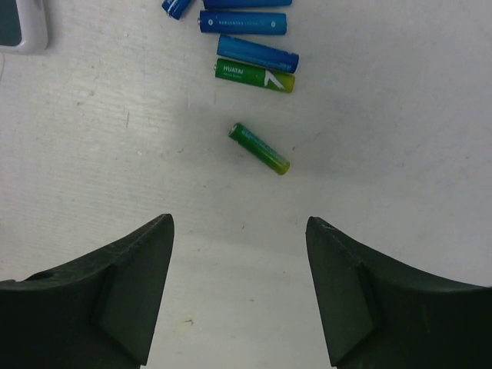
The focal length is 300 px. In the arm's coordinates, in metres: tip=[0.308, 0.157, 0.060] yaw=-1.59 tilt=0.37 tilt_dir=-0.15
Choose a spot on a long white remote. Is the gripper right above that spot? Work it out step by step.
Long white remote: pixel (23, 18)
Going straight down, the gripper lands at: (235, 170)
Offset right in the image: about -0.097 m
Offset up in the image: about 0.088 m
Image right, in the arm's axes = (cos(yaw), sin(yaw)) = (cos(-1.59), sin(-1.59)) = (-0.019, -1.000)
Image up, in the arm's axes = (-sin(yaw), cos(yaw)) = (1.000, -0.019)
Move = offset right * image right + offset up * image up = -0.097 * (-0.019, -1.000) + 0.088 * (1.000, -0.019) = (0.090, 0.095) m
Target = tip + move = (0.308, 0.157) + (0.090, 0.095) = (0.398, 0.252) m
Length of the move = sqrt(0.090^2 + 0.095^2) = 0.131 m
Lined up (within 0.02 m)? 0.131 >= 0.02, so no
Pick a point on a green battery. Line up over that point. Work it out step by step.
Green battery: pixel (240, 134)
Going straight down, the gripper lands at: (235, 170)
Offset right in the image: about 0.002 m
Offset up in the image: about 0.028 m
Image right, in the arm's axes = (cos(yaw), sin(yaw)) = (cos(-1.59), sin(-1.59)) = (-0.019, -1.000)
Image up, in the arm's axes = (-sin(yaw), cos(yaw)) = (1.000, -0.019)
Move = offset right * image right + offset up * image up = 0.002 * (-0.019, -1.000) + 0.028 * (1.000, -0.019) = (0.028, -0.003) m
Target = tip + move = (0.308, 0.157) + (0.028, -0.003) = (0.336, 0.154) m
Length of the move = sqrt(0.028^2 + (-0.003)^2) = 0.028 m
Lined up to begin with (within 0.02 m)? 0.028 >= 0.02, so no
